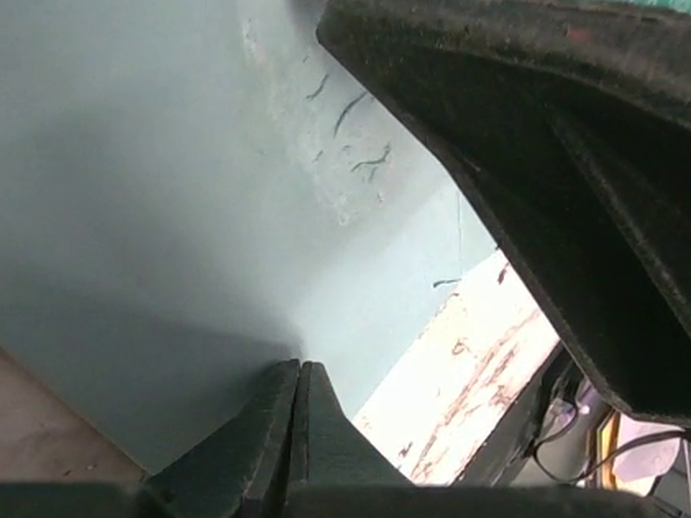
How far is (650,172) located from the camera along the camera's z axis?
0.077 metres

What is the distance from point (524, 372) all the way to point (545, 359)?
4.6 cm

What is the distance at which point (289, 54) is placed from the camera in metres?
0.107

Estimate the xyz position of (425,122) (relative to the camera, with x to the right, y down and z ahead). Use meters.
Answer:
(0.012, -0.020, 0.098)

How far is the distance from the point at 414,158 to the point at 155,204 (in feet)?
0.255

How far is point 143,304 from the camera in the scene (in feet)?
0.322

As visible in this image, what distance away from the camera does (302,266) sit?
12.7 cm

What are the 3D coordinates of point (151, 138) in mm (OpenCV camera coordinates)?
(-28, -17, 91)

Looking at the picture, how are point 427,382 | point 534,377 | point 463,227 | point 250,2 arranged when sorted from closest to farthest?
point 250,2
point 463,227
point 427,382
point 534,377

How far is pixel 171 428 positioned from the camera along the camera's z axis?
12.3 cm

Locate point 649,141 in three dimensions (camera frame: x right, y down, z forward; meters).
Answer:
(0.034, -0.013, 0.073)

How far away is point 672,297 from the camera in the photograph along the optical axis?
0.269 feet

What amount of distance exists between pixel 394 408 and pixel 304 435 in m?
0.126

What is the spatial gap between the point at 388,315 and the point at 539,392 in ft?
0.911

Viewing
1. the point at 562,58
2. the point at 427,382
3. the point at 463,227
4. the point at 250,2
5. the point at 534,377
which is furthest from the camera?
the point at 534,377

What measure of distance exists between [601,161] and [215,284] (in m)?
0.062

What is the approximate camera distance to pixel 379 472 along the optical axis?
8.3cm

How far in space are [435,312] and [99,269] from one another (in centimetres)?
13.6

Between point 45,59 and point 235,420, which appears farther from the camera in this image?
point 235,420

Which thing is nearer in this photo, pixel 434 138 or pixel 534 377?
pixel 434 138

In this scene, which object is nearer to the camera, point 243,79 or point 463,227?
point 243,79

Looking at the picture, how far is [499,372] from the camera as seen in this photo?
0.315m

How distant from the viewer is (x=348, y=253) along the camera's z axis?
14.9 cm
